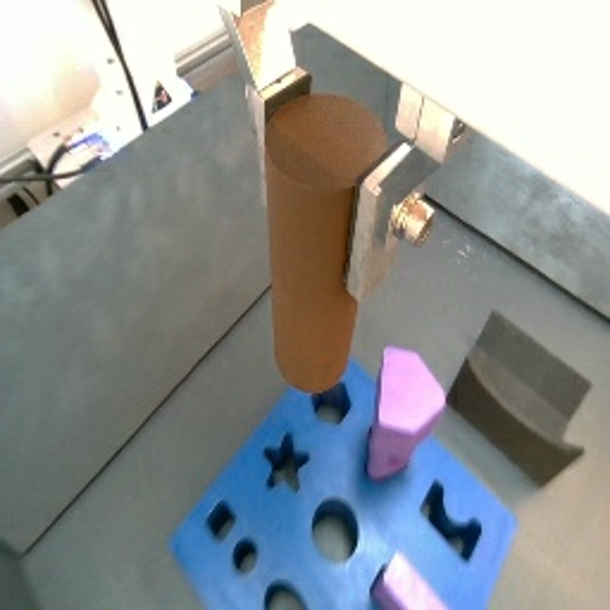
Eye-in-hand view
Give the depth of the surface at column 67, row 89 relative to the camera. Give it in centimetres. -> The camera is 72.7 cm from the surface at column 67, row 89.
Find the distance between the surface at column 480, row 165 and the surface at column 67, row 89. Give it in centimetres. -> Around 76.6 cm.
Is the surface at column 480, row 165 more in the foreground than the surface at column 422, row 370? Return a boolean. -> false
